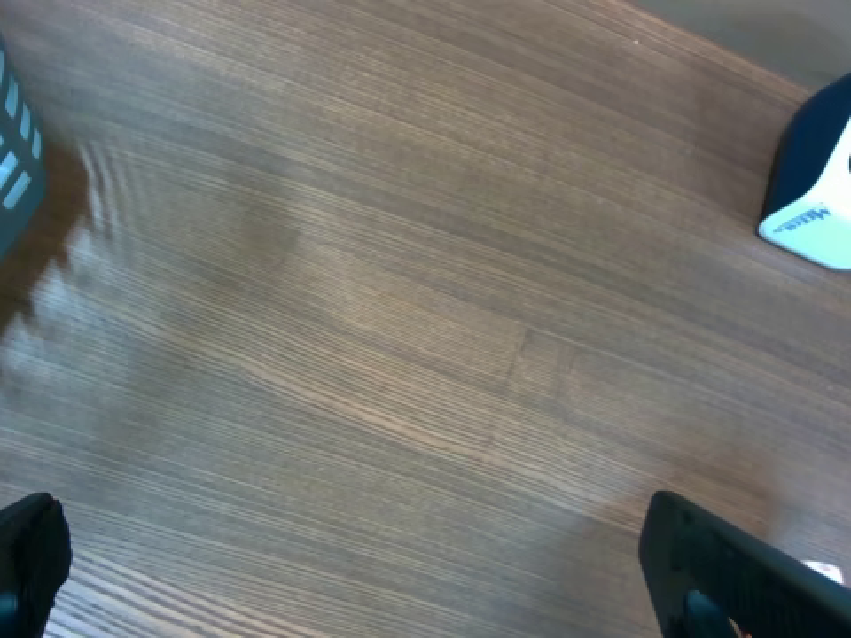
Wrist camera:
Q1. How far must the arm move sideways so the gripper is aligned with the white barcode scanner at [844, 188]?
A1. 31.9 centimeters to the right, roughly.

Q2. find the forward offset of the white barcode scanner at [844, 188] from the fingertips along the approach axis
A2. The white barcode scanner at [844, 188]: 30.1 centimeters.

